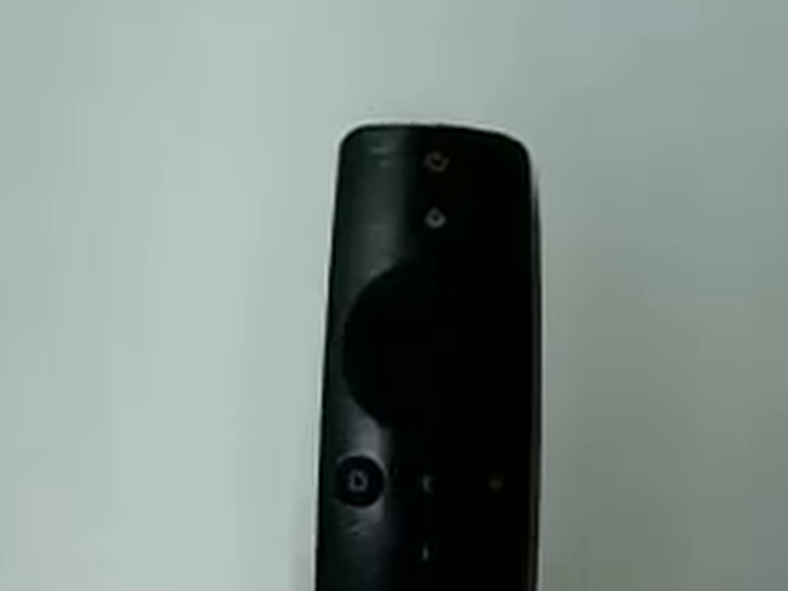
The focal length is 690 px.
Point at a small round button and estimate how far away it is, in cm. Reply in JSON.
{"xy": [359, 481], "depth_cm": 11.0}
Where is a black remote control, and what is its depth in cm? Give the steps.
Pixel: (431, 300)
Endpoints: (319, 516), (532, 518)
Apparent size = sqrt((532 - 319)^2 + (518 - 516)^2) = 213 px
Real size ≈ 3.5 cm
Depth = focal length * real size / apparent size = 690 * 3.5 / 213 = 11.3 cm
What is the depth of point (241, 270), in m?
0.142
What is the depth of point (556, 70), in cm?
15.1
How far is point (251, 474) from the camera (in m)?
0.135
